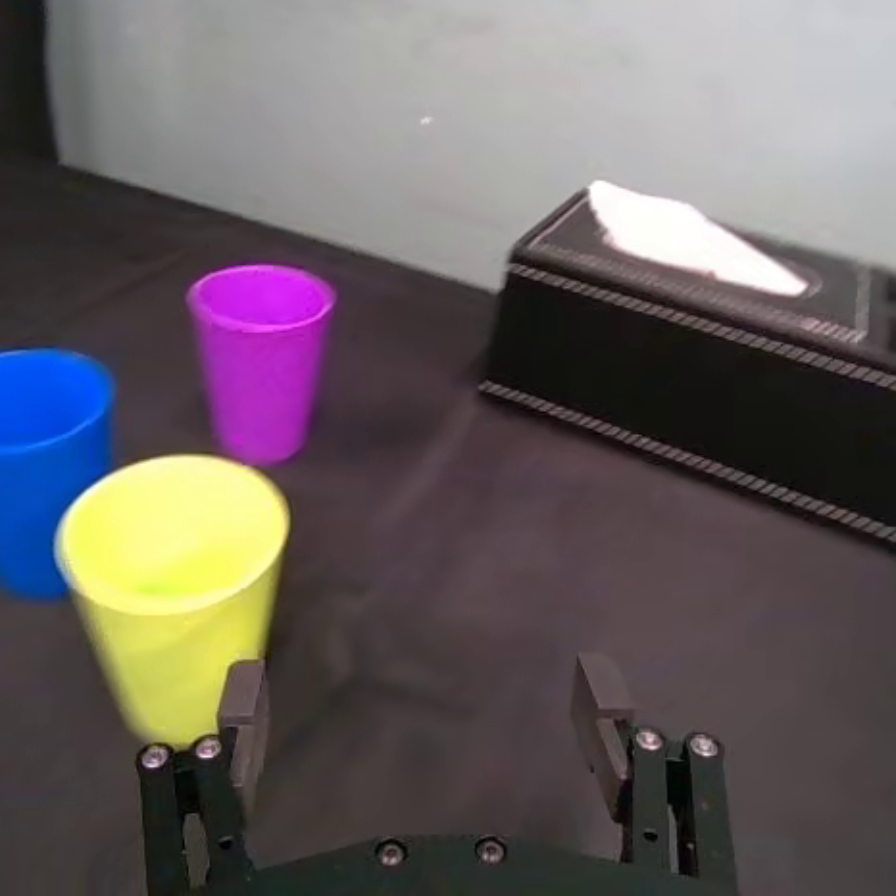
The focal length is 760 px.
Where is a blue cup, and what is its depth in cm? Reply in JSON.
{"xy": [14, 464], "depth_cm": 24.5}
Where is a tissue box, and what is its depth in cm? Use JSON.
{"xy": [712, 379], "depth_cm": 36.8}
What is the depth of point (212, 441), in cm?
39.1
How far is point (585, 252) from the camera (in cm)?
38.8
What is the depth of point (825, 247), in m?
0.67
